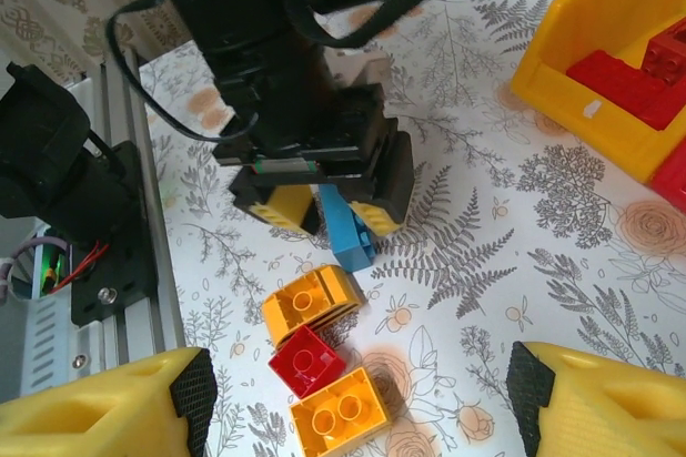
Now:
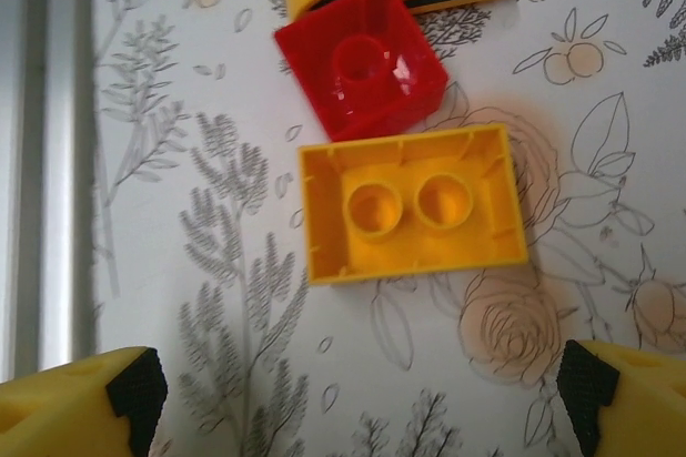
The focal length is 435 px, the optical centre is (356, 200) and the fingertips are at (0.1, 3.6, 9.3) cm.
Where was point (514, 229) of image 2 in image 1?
[378, 408]
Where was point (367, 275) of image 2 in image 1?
[329, 450]
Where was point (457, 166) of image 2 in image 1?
[352, 390]
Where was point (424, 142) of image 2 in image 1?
[336, 385]
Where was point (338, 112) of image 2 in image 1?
[300, 385]
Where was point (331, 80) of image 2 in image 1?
[294, 373]
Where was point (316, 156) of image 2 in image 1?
[297, 408]
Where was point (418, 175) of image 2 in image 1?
[337, 400]
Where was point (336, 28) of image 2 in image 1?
[291, 350]
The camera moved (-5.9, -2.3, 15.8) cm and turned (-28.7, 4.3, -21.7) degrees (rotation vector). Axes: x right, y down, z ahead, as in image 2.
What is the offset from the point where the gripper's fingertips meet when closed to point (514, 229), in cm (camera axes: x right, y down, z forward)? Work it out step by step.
Match in image 1: (378, 408)
Lens distortion: small
Without the rotation = (378, 408) rotated by (28.7, -4.3, 21.7) degrees = (313, 169)
Shift in x = 313 − 514 = -201 px
Pixels from centre = 313 − 356 = -43 px
Depth = (focal length × move right − pixels from centre × move ahead) / shift = (435 × (-5.9) − (-43) × 15.8) / (-201) = (-2566.5 − (-679.4)) / (-201) = -1887.1 / (-201) = 9.4 cm
Right of the camera = (x − centre x) × depth / focal length = (514 − 356) × 9.4 / 435 = 3.4 cm
Down from the camera = (y − centre y) × depth / focal length = (229 − 200) × 9.4 / 435 = 0.6 cm
From the fingertips = (right, down, depth) − fingertips = (3.4, 0.6, 9.4) − (0.1, 3.6, 9.3) = (3.3, -3.0, 0.1) cm
If I closed now, would that point be between the fingertips? no
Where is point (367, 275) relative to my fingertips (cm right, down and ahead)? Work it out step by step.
Match in image 1: (329, 450)
Lens distortion: small
Without the rotation = (329, 450) rotated by (28.7, -4.3, 21.7) degrees = (260, 185)
Shift in x = 260 − 367 = -107 px
Pixels from centre = 260 − 356 = -96 px
Depth = (focal length × move right − pixels from centre × move ahead) / shift = (435 × (-5.9) − (-96) × 15.8) / (-107) = (-2566.5 − (-1516.8)) / (-107) = -1049.7 / (-107) = 9.8 cm
Right of the camera = (x − centre x) × depth / focal length = (367 − 356) × 9.8 / 435 = 0.2 cm
Down from the camera = (y − centre y) × depth / focal length = (275 − 200) × 9.8 / 435 = 1.7 cm
From the fingertips = (right, down, depth) − fingertips = (0.2, 1.7, 9.8) − (0.1, 3.6, 9.3) = (0.1, -1.9, 0.5) cm
If I closed now, would that point be between the fingertips? maybe
